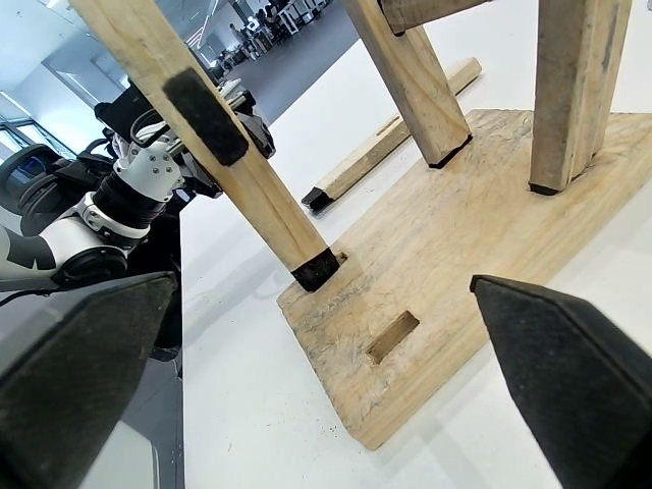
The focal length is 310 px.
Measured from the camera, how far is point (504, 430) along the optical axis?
0.434 feet

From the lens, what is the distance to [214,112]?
17.4 centimetres

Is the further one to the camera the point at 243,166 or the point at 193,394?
the point at 193,394

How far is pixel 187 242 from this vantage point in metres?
0.585

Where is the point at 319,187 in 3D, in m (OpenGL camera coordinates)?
(-0.006, 0.085, -0.356)

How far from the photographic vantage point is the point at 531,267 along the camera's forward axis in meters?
0.154

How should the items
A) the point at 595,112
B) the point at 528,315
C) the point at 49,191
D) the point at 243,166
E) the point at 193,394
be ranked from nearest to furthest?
the point at 528,315, the point at 595,112, the point at 243,166, the point at 193,394, the point at 49,191

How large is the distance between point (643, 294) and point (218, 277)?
0.392 metres

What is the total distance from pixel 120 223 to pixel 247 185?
0.229 meters

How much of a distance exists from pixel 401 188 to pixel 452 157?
0.044 meters

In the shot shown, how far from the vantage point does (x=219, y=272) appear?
1.363 ft

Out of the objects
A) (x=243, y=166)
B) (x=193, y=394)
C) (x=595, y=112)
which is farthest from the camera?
(x=193, y=394)

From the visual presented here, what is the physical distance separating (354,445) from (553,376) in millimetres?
131

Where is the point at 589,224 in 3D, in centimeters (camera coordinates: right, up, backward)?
(13.4, 1.9, -15.6)

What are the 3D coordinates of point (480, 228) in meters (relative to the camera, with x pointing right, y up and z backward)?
(0.090, 0.019, -0.178)

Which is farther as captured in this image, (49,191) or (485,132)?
(49,191)

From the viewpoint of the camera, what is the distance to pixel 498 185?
0.626ft

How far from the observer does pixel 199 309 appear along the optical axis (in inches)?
15.04

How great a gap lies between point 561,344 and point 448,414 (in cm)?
10.4

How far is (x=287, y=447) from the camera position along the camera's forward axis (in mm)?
191

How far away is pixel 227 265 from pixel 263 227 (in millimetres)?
224

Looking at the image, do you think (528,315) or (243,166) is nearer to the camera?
(528,315)

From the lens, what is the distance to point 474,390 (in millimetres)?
149
